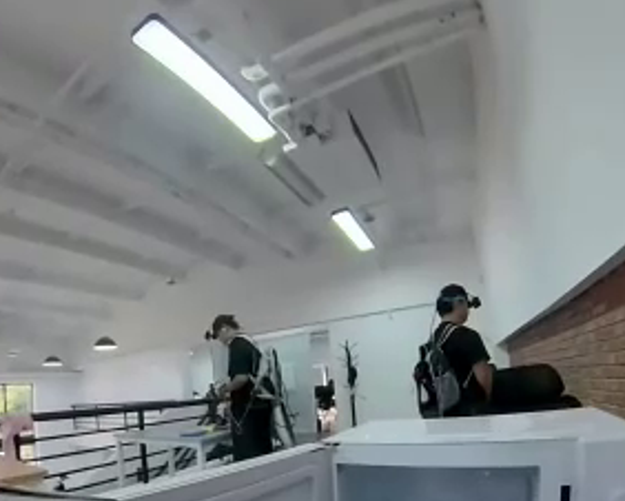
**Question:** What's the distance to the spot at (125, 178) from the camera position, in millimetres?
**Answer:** 3408 millimetres.

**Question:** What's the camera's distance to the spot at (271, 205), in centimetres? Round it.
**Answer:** 455 centimetres.

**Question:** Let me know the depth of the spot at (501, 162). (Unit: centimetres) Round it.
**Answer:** 251 centimetres.

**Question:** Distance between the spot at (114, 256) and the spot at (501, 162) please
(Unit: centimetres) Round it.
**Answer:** 467 centimetres.

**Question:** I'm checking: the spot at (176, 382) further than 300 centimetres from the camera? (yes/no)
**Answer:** Yes.

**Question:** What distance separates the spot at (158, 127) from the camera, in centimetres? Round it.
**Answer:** 282 centimetres.

